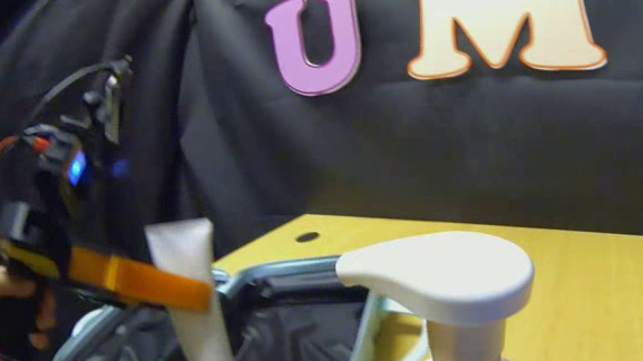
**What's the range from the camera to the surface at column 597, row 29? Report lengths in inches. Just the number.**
17.7

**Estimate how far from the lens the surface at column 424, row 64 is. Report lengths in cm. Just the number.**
66.2

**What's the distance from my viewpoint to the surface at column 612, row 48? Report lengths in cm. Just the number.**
44.0

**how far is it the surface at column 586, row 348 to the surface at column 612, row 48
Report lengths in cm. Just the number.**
56.6

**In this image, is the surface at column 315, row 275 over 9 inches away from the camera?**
yep

